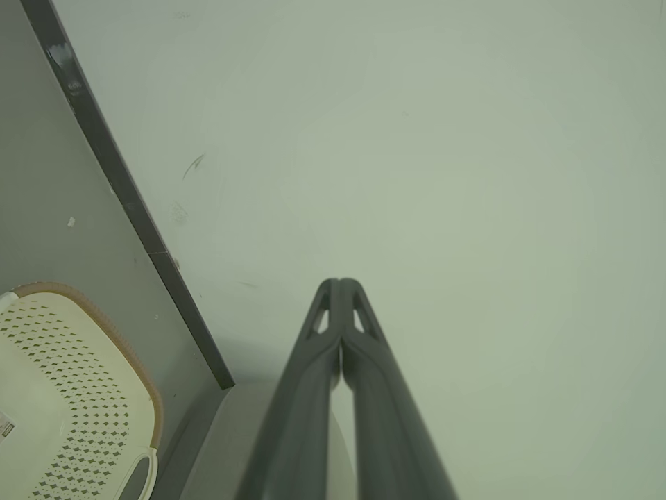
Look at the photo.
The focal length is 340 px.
[INFO] the surface at 592,260 depth estimate: 542 mm
[INFO] the surface at 6,128/the surface at 68,253 closer to camera: the surface at 6,128
[INFO] farther object (the surface at 21,457 | the surface at 134,80): the surface at 134,80
[INFO] depth of the surface at 532,33: 391 mm
[INFO] Euclidean distance the basket at 130,361 to the surface at 615,467: 1180 mm
[INFO] nearer of the surface at 615,467 and the basket at 130,361: the basket at 130,361
[INFO] the surface at 134,80 → the surface at 6,128 length: 176 mm
